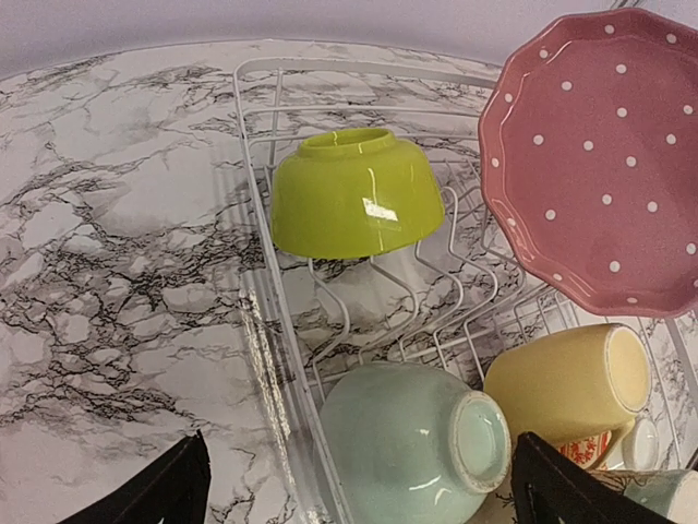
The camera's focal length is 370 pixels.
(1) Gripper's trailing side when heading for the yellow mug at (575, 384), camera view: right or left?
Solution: left
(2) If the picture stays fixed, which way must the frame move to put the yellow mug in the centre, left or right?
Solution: right
